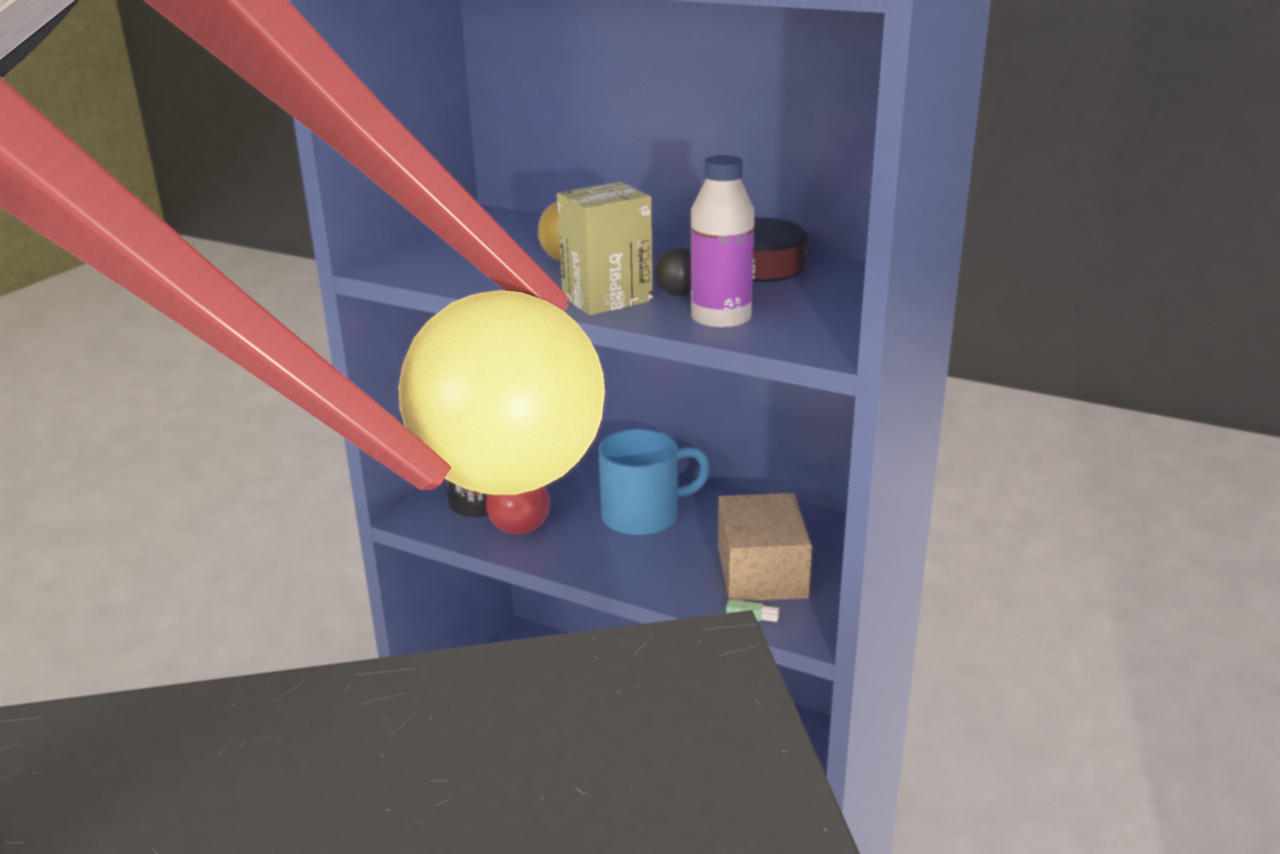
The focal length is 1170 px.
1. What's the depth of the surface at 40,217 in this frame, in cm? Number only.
21.0
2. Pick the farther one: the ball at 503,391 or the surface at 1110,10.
surface at 1110,10
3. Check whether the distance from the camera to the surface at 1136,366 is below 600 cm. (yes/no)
Yes
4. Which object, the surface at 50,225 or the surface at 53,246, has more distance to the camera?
surface at 53,246
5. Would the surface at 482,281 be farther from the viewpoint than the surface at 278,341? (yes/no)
Yes
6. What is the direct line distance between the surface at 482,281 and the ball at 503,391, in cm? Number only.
86.5
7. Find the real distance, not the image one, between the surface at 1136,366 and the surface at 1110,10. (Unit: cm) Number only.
76.4
